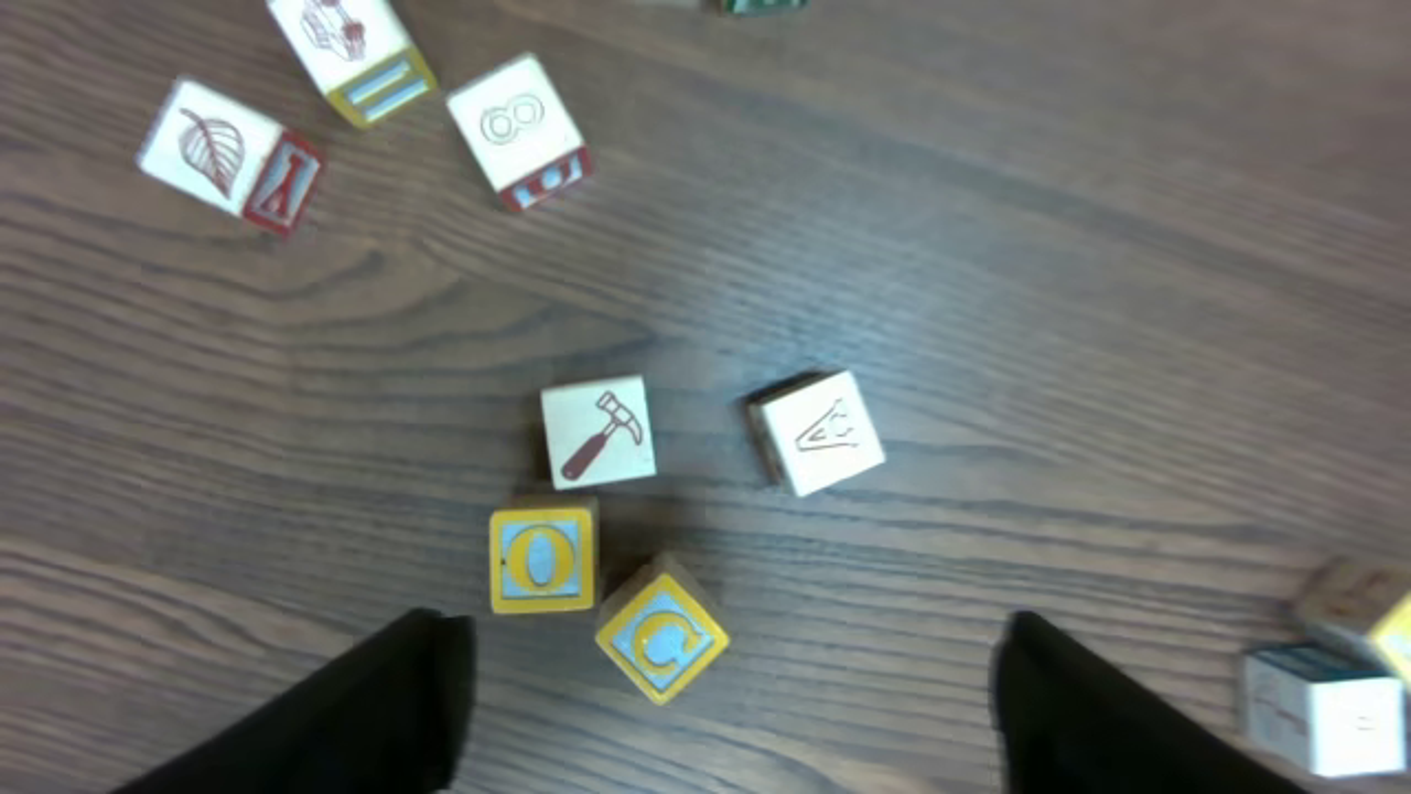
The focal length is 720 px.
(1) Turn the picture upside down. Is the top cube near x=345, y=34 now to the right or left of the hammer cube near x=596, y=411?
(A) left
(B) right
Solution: (B)
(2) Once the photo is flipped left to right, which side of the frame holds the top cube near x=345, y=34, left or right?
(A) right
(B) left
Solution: (A)
